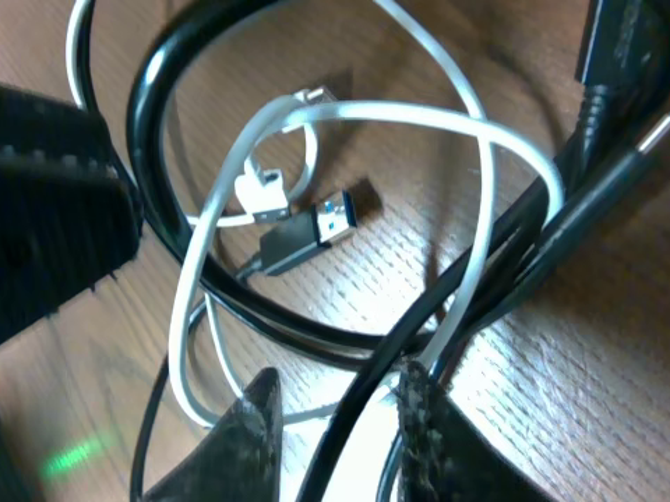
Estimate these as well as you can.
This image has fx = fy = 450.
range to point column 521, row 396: 0.12 meters
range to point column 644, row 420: 0.10 meters
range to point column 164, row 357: 0.20 meters
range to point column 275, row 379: 0.09 meters
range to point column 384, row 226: 0.13 meters
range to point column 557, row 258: 0.10 meters
